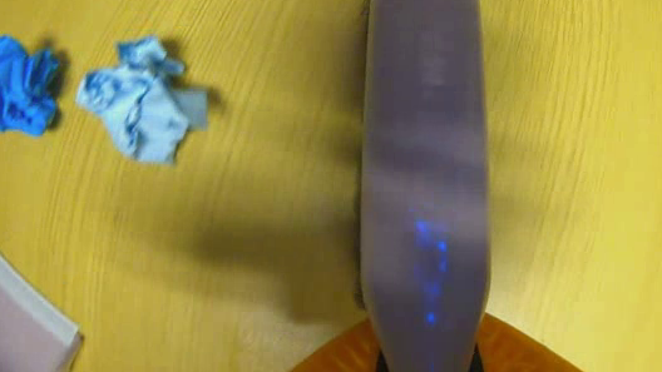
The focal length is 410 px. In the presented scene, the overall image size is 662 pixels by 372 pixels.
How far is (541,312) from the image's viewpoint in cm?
16.4

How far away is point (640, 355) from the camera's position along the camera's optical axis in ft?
0.516

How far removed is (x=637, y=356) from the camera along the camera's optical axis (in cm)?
15.7

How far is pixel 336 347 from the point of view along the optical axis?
122mm

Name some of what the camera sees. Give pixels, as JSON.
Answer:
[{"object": "broom", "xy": [424, 168]}]

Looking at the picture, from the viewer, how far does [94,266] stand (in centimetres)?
18.5

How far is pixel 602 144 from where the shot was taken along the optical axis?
6.46 inches

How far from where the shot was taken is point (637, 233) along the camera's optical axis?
6.31 inches

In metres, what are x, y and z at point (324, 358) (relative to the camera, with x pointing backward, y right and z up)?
(-0.115, -0.005, -0.061)

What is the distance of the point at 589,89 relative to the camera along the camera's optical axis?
0.544 feet
